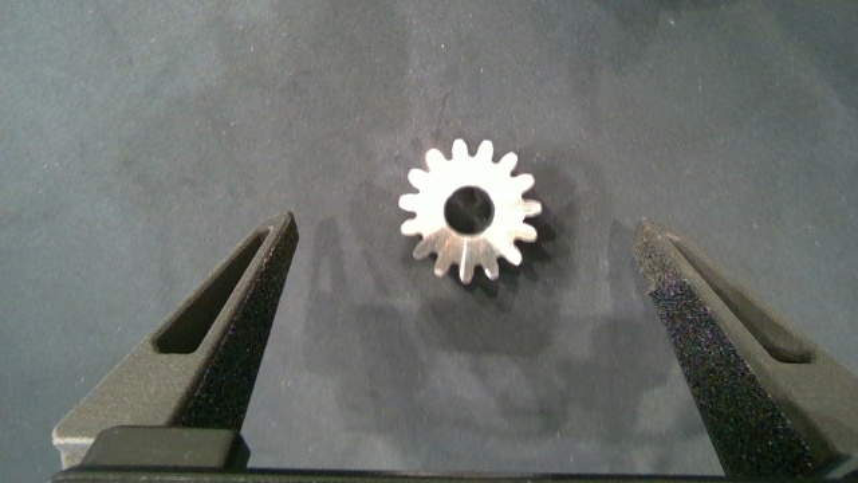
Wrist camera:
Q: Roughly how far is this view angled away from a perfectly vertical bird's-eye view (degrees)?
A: 6
